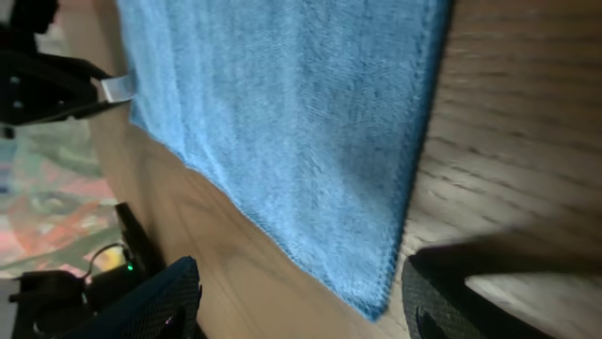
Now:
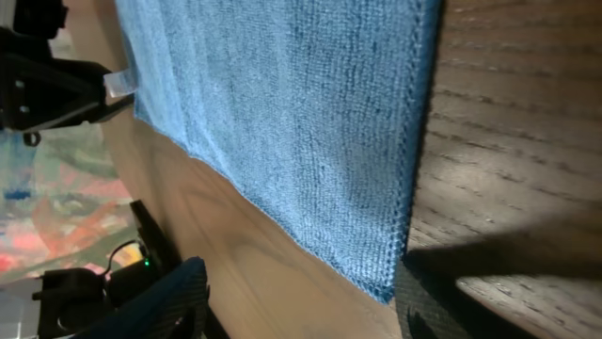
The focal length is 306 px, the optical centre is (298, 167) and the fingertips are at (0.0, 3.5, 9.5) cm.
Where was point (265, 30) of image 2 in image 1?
[275, 62]
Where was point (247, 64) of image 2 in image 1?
[254, 89]
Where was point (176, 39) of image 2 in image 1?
[182, 55]
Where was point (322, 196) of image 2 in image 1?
[319, 218]
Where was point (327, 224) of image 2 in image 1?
[323, 245]
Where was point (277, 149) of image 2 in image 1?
[278, 170]
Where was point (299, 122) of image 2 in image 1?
[302, 150]
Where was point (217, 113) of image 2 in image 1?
[219, 130]
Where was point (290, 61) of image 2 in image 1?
[297, 94]
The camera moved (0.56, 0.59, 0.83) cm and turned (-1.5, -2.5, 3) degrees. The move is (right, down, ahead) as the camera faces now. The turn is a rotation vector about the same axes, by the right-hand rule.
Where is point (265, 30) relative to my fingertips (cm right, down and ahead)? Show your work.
Same point in image 1: (275, 62)
Lens distortion: small
Without the rotation = (275, 62) rotated by (1.5, 2.5, -3) degrees = (283, 54)
Parallax in y = 54 - 30 = 24 px
Pixels from centre = 54 - 167 = -113 px
Depth = (focal length · move down - pixels from centre · move ahead) / parallax = (306 · 0.59 - (-113) · 0.83) / 24 = (180.54 - (-93.79)) / 24 = 274.33 / 24 = 11.4 cm
Right of the camera = (x - centre x) · depth / focal length = (265 - 298) · 11.4 / 306 = -1.2 cm
Down from the camera = (y - centre y) · depth / focal length = (30 - 167) · 11.4 / 306 = -5.1 cm
Offset = (right, down, depth) - fingertips = (-1.2, -5.1, 11.4) - (0.0, 3.5, 9.5) = (-1.2, -8.6, 1.9) cm
Would closing now pinch that exact spot? no
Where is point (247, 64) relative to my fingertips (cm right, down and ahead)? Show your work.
Same point in image 1: (254, 89)
Lens distortion: small
Without the rotation = (254, 89) rotated by (1.5, 2.5, -3) degrees = (263, 83)
Parallax in y = 83 - 64 = 19 px
Pixels from centre = 83 - 167 = -84 px
Depth = (focal length · move down - pixels from centre · move ahead) / parallax = (306 · 0.59 - (-84) · 0.83) / 19 = (180.54 - (-69.72)) / 19 = 250.26 / 19 = 13.2 cm
Right of the camera = (x - centre x) · depth / focal length = (247 - 298) · 13.2 / 306 = -2.2 cm
Down from the camera = (y - centre y) · depth / focal length = (64 - 167) · 13.2 / 306 = -4.4 cm
Offset = (right, down, depth) - fingertips = (-2.2, -4.4, 13.2) - (0.0, 3.5, 9.5) = (-2.2, -7.9, 3.7) cm
Would closing now pinch that exact spot? no
